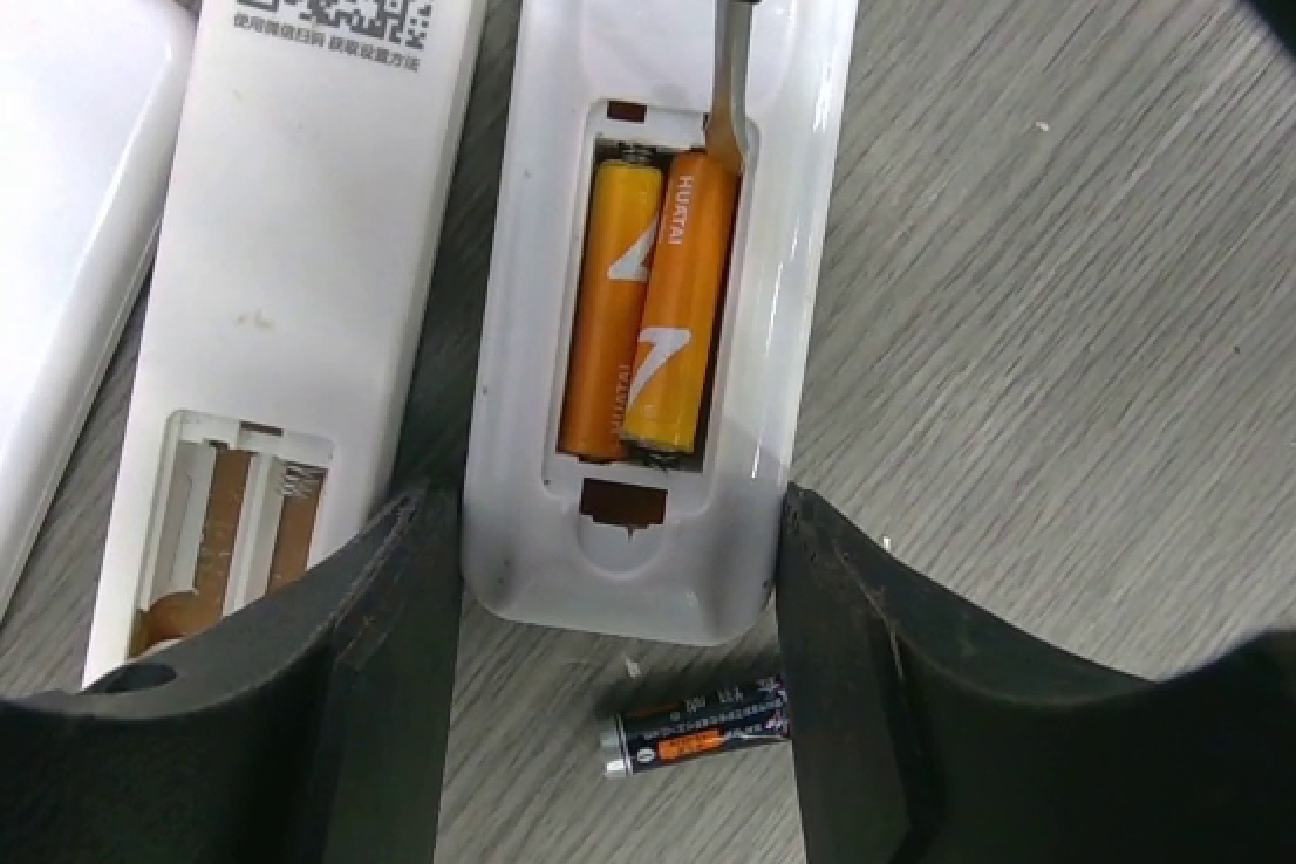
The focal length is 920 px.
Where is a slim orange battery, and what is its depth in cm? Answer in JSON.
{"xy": [629, 183], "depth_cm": 13.1}
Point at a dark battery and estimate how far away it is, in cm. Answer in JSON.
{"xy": [744, 715], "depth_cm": 15.5}
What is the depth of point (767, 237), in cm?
13.1
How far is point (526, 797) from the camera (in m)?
0.16
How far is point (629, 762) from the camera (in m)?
0.15
